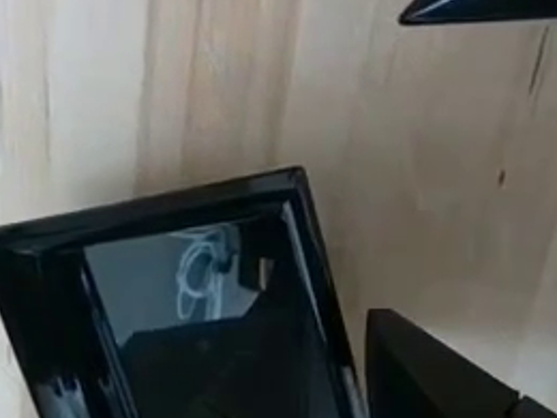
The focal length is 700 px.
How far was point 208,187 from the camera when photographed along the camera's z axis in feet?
0.339

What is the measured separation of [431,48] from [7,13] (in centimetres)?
7.2

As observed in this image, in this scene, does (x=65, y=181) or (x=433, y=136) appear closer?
(x=433, y=136)

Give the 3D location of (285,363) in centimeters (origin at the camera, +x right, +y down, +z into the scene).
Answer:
(0.1, 1.9, 8.5)

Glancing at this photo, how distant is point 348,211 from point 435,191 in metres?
0.014

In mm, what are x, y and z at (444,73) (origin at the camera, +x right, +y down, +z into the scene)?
(24, -19, 100)

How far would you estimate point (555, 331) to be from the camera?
0.104 metres

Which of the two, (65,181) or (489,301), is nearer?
(489,301)

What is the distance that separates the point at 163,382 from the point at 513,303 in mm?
56

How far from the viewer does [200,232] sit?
104mm

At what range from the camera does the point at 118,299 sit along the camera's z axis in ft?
0.359

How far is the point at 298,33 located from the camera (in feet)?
0.344

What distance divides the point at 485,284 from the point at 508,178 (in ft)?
0.055

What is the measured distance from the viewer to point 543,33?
94 mm

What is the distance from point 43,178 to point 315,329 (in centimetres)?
5.9

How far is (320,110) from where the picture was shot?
10.7 cm

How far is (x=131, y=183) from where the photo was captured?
12.2 centimetres

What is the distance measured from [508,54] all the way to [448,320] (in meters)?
0.041

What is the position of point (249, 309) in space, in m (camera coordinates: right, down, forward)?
(-0.004, 0.015, 0.106)

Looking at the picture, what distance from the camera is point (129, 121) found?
0.119 meters
